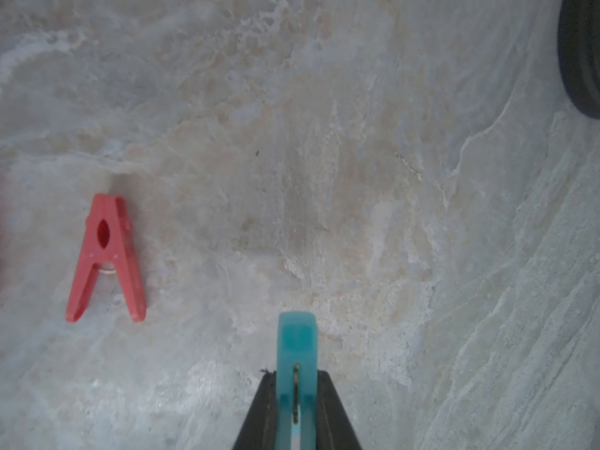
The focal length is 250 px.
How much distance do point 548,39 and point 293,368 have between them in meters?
0.255

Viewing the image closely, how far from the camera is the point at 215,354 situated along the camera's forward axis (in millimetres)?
140

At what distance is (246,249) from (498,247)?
7.33 inches

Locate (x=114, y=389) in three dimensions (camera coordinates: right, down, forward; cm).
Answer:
(-9.7, 8.1, 12.7)

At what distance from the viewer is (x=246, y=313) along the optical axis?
142 mm

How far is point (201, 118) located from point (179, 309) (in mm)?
92

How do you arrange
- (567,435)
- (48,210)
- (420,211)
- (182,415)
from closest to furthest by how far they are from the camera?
(48,210), (182,415), (420,211), (567,435)

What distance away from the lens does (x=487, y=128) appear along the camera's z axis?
0.175 metres

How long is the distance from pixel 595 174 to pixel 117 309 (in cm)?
35.2

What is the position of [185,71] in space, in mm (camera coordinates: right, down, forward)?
(-54, -68, 121)

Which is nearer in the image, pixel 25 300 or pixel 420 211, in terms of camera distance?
pixel 25 300

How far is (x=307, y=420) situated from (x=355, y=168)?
0.119 meters

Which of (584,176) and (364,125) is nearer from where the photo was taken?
(364,125)

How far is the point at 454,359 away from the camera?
0.631 feet

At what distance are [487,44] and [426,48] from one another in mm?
47

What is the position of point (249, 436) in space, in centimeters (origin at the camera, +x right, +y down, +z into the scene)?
(-1.3, 5.0, 6.1)

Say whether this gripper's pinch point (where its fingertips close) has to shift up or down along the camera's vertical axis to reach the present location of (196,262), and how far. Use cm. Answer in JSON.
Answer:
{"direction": "up", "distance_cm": 3.6}

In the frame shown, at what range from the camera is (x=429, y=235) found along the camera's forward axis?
172 mm

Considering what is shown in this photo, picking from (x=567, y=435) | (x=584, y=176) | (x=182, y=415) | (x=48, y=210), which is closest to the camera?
(x=48, y=210)

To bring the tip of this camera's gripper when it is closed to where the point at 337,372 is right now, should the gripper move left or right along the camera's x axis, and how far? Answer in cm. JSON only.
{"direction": "right", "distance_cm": 2.6}

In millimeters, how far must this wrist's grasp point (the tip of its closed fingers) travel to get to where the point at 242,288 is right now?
60

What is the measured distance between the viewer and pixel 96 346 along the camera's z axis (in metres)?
0.123

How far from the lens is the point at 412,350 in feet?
0.588

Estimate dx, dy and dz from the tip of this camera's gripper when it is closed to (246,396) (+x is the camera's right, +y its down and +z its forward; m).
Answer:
(-0.031, 0.042, 0.055)

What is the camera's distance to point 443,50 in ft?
0.521

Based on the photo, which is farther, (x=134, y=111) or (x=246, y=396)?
(x=246, y=396)

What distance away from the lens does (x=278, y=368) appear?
0.077m
